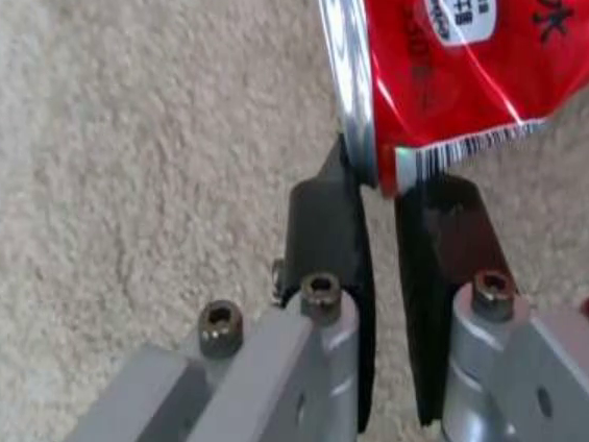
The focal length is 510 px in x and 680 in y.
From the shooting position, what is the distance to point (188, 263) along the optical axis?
7.28 inches

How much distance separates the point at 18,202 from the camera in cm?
22.5

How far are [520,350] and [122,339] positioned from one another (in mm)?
162

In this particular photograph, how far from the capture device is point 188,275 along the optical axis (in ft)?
0.608

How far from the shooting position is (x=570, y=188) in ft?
0.420

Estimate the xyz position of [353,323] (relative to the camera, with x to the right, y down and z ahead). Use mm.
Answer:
(10, 12, 83)

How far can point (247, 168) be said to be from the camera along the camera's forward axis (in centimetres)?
17.2

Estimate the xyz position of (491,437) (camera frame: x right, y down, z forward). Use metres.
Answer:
(0.034, 0.028, 0.088)

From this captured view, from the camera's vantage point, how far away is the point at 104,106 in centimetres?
20.0

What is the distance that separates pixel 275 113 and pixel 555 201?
8.6cm

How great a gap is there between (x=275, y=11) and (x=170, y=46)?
0.044m

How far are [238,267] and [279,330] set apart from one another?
0.099 meters

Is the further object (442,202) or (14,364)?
(14,364)

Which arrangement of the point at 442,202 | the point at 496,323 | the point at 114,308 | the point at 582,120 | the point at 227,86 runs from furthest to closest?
the point at 114,308
the point at 227,86
the point at 582,120
the point at 442,202
the point at 496,323

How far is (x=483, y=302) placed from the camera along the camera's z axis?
3.27 inches

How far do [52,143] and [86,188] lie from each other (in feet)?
0.076

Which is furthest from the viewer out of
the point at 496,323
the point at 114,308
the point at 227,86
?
the point at 114,308

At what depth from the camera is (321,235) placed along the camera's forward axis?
98 mm

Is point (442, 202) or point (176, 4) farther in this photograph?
point (176, 4)

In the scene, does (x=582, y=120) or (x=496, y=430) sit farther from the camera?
(x=582, y=120)

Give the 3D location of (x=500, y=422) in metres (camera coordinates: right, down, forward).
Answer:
(0.035, 0.026, 0.086)

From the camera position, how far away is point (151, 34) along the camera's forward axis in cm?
18.8
